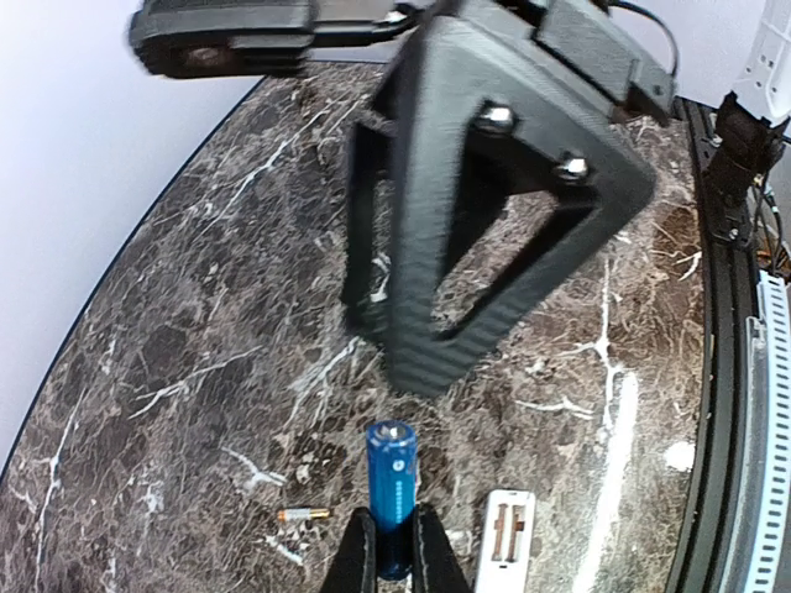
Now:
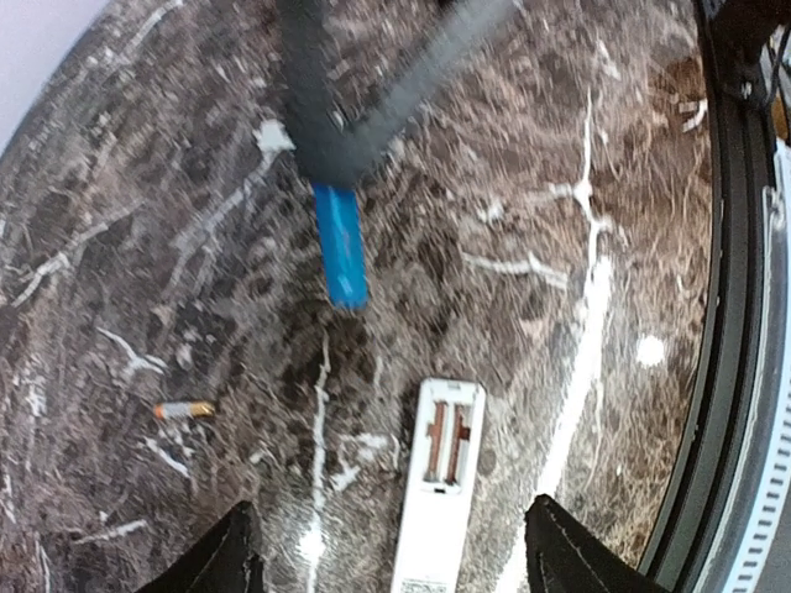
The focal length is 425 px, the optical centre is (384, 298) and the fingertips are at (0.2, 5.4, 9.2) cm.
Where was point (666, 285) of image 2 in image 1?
[666, 409]
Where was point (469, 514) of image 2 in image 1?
[524, 584]
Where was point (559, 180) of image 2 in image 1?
[584, 338]
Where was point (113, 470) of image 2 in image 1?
[230, 559]
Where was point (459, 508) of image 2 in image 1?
[517, 579]
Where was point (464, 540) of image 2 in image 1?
out of view
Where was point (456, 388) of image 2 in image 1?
[514, 494]
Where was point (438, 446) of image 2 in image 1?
[501, 536]
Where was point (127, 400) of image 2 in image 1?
[248, 505]
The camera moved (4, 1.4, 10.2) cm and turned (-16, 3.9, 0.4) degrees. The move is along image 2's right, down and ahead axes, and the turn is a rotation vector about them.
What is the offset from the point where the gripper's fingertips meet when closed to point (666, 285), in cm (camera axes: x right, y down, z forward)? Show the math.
In image 1: (666, 409)
Lens distortion: too large to triangulate
Estimated depth ≈ 24.6 cm
Right of the camera ≈ 19.3 cm
Down from the camera ≈ -0.8 cm
Offset = (right, down, depth) - fingertips = (19.3, -0.8, 24.6) - (0.2, 5.4, 9.2) = (19.1, -6.2, 15.4) cm
Would the fingertips close on that exact spot? no
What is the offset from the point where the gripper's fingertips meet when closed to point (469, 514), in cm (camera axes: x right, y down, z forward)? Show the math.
In image 1: (524, 584)
Lens distortion: too large to triangulate
Estimated depth ≈ 20.5 cm
Right of the camera ≈ 4.5 cm
Down from the camera ≈ 11.6 cm
Offset = (right, down, depth) - fingertips = (4.5, 11.6, 20.5) - (0.2, 5.4, 9.2) = (4.3, 6.2, 11.3) cm
Would the fingertips close on that exact spot? no
